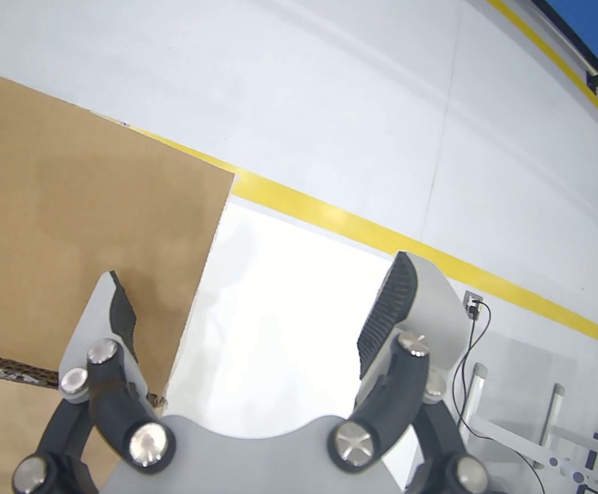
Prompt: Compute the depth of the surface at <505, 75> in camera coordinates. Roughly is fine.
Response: In camera coordinates, the surface at <505, 75> has a depth of 62 inches.

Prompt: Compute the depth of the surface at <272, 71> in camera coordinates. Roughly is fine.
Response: In camera coordinates, the surface at <272, 71> has a depth of 38 inches.

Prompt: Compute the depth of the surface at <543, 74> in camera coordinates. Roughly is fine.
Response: In camera coordinates, the surface at <543, 74> has a depth of 68 inches.

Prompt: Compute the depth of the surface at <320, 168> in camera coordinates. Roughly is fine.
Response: In camera coordinates, the surface at <320, 168> has a depth of 41 inches.

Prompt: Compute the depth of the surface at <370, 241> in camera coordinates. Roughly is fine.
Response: In camera coordinates, the surface at <370, 241> has a depth of 44 inches.

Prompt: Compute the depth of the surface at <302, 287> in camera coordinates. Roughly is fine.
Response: In camera coordinates, the surface at <302, 287> has a depth of 13 inches.

